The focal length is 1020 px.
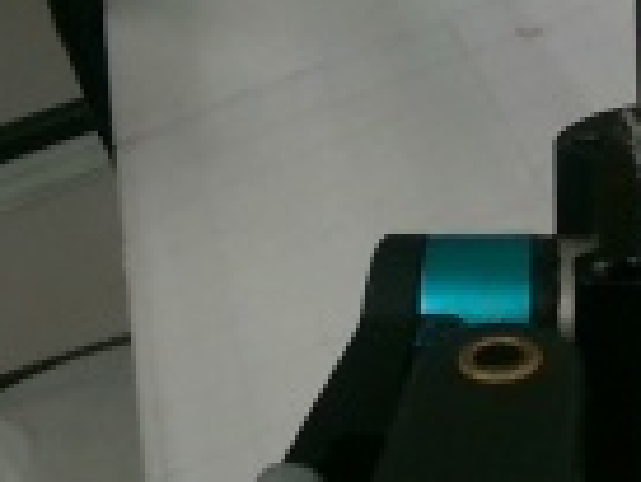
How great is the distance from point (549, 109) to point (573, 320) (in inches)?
9.83

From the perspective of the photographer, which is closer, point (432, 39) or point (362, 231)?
point (362, 231)

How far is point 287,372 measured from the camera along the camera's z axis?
28.2 centimetres

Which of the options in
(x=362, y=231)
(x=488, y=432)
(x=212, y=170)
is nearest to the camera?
(x=488, y=432)

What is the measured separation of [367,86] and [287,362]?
113mm

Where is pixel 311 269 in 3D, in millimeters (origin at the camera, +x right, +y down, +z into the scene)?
(-1, 8, 305)

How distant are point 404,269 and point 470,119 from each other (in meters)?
0.24

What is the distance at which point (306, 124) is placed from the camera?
0.35m

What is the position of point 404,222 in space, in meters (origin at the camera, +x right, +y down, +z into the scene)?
(0.025, -0.006, 0.305)

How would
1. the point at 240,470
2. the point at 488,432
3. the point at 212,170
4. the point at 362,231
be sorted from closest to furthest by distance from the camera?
the point at 488,432
the point at 240,470
the point at 362,231
the point at 212,170

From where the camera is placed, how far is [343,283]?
0.30 metres

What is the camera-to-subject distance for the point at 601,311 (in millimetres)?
76

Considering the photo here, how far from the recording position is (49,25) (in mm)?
1899

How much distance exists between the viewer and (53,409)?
0.43m

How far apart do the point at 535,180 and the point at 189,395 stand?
0.11 meters

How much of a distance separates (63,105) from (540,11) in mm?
1391

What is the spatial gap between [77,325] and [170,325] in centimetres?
109.6

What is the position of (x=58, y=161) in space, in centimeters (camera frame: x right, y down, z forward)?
(-37.2, -12.2, 162.8)

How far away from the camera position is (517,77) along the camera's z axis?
0.33 metres

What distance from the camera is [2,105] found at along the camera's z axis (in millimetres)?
1756

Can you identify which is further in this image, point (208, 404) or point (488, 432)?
point (208, 404)

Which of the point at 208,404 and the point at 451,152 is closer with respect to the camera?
the point at 208,404

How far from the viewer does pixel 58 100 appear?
1719 mm
